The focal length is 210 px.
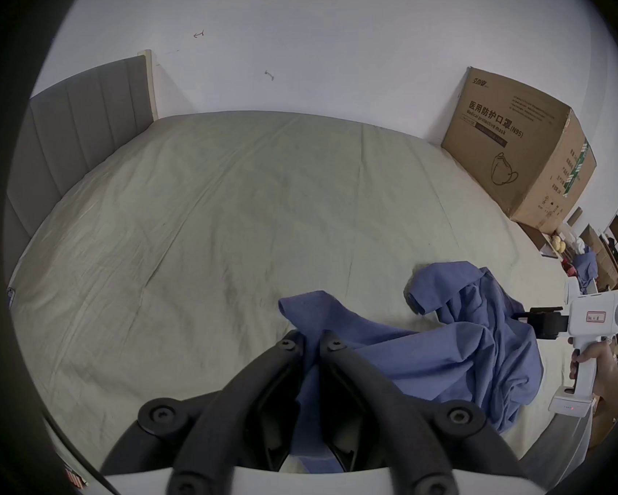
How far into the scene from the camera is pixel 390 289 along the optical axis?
0.870 ft

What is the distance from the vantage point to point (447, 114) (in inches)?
29.70

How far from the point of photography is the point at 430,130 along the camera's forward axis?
843 millimetres

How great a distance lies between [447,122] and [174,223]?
1.243 metres

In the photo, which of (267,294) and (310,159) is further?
(310,159)

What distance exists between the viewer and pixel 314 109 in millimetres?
797

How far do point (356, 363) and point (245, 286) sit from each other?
0.192 metres

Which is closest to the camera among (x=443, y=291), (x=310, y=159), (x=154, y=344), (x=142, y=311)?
(x=154, y=344)

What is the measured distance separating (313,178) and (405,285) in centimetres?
27.5

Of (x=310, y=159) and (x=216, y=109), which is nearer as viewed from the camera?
(x=310, y=159)

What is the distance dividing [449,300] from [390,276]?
0.092 meters

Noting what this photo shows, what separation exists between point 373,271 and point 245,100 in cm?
92.1

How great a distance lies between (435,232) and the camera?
1.178ft

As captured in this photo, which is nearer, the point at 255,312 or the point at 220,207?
the point at 255,312

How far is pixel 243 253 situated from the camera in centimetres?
27.2

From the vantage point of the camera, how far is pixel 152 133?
563 millimetres

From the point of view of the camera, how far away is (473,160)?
0.674 meters

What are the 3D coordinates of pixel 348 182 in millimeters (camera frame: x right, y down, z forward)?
(84, -139, 424)

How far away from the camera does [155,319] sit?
0.628ft

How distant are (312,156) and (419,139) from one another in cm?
70.2

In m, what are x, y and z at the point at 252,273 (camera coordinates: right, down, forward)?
(-0.072, 0.033, 0.255)

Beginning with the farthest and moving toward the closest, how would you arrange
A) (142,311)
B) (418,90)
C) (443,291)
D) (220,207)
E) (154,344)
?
(418,90)
(220,207)
(443,291)
(142,311)
(154,344)

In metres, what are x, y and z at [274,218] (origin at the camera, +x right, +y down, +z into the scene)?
(-0.054, -0.045, 0.323)
